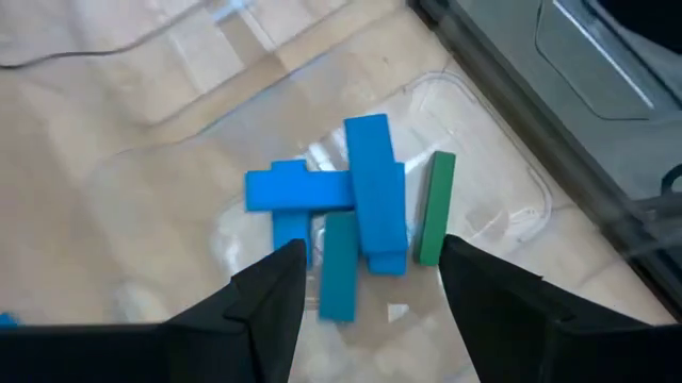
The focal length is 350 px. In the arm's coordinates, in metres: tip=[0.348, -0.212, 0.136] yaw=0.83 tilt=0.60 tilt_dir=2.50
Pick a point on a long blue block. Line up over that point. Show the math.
Long blue block: pixel (342, 245)
Going straight down, the gripper lands at: (371, 264)
Offset right in the image: about -0.019 m
Offset up in the image: about 0.014 m
Image right, in the arm's axes = (cos(yaw), sin(yaw)) = (cos(0.83), sin(0.83)) = (0.675, 0.738)
Image up, in the arm's axes = (-sin(yaw), cos(yaw)) = (-0.738, 0.675)
Move = offset right * image right + offset up * image up = -0.019 * (0.675, 0.738) + 0.014 * (-0.738, 0.675) = (-0.023, -0.005) m
Target = tip + move = (0.348, -0.212) + (-0.023, -0.005) = (0.325, -0.217) m
Distance to move = sqrt((-0.023)^2 + (-0.005)^2) = 0.024 m
Lined up before the move (within 0.02 m)? 0.024 >= 0.02, so no
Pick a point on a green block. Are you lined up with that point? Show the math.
Green block: pixel (437, 190)
Going straight down, the gripper lands at: (371, 264)
Offset right in the image: about 0.045 m
Offset up in the image: about 0.048 m
Image right, in the arm's axes = (cos(yaw), sin(yaw)) = (cos(0.83), sin(0.83)) = (0.675, 0.738)
Image up, in the arm's axes = (-sin(yaw), cos(yaw)) = (-0.738, 0.675)
Move = offset right * image right + offset up * image up = 0.045 * (0.675, 0.738) + 0.048 * (-0.738, 0.675) = (-0.005, 0.066) m
Target = tip + move = (0.348, -0.212) + (-0.005, 0.066) = (0.343, -0.146) m
Distance to move = sqrt((-0.005)^2 + 0.066^2) = 0.066 m
Lined up (within 0.02 m)? 0.066 >= 0.02, so no
